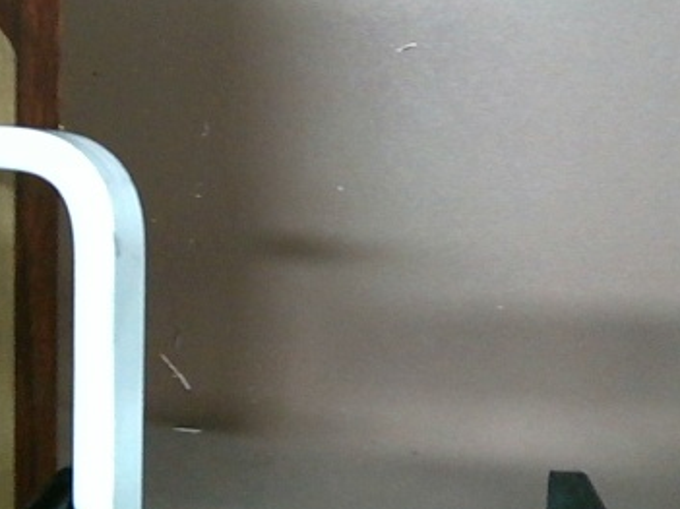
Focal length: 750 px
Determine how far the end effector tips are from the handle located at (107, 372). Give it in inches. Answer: The straight-line distance between the gripper tips and the handle located at (107, 372) is 2.4 inches.
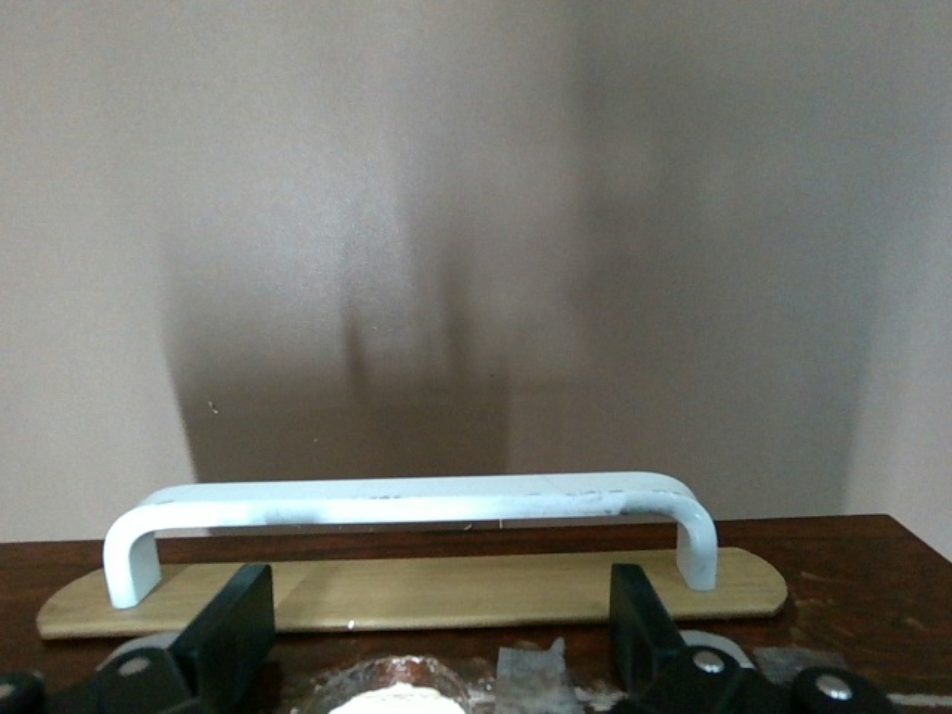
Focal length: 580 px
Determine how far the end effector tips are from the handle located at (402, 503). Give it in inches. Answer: The straight-line distance between the gripper tips and the handle located at (402, 503) is 1.1 inches.
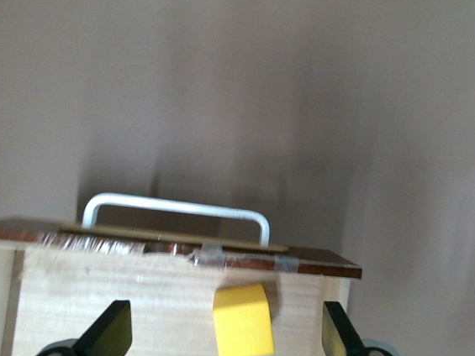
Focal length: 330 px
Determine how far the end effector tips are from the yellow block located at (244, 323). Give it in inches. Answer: The straight-line distance between the gripper tips and the yellow block located at (244, 323) is 5.4 inches.
